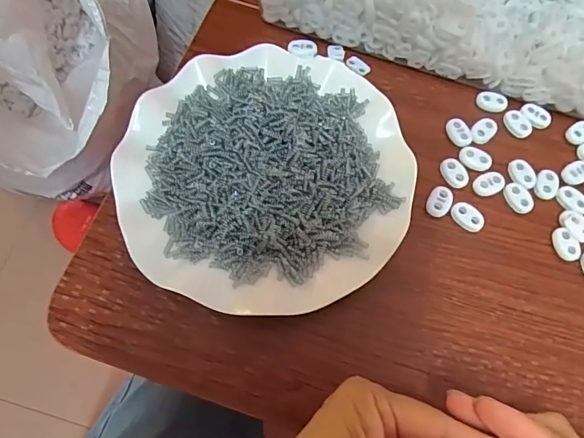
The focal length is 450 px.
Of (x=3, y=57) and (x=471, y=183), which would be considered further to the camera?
(x=3, y=57)

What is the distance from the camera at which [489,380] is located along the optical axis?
10.48 inches

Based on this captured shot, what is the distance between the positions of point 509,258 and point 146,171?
0.243 m

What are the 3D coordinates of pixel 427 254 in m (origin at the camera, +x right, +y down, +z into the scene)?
(0.088, 0.023, 0.293)

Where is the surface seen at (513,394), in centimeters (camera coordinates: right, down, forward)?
(13.1, 10.4, 26.5)

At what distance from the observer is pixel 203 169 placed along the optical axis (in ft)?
0.947

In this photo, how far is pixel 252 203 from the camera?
282 millimetres

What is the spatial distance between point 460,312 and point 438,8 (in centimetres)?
20.7

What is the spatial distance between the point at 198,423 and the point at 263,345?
0.476 feet

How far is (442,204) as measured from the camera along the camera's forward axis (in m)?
0.302

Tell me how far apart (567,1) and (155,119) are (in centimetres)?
34.1

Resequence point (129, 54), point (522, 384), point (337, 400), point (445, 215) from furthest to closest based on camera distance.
point (129, 54)
point (445, 215)
point (522, 384)
point (337, 400)

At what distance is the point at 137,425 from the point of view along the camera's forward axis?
1.171 ft

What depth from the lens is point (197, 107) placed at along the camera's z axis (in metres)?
0.303

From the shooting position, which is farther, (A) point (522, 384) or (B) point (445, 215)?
(B) point (445, 215)

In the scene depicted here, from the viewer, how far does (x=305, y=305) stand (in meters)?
0.258

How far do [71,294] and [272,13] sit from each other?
250mm

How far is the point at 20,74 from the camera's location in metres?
0.404

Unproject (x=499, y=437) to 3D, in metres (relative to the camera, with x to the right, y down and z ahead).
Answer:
(0.094, 0.100, 0.205)

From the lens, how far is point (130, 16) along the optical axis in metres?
0.504

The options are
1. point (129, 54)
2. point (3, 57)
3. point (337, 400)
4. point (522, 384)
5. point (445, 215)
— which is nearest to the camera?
point (337, 400)

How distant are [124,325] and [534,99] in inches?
12.85

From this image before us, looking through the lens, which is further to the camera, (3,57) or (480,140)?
(3,57)
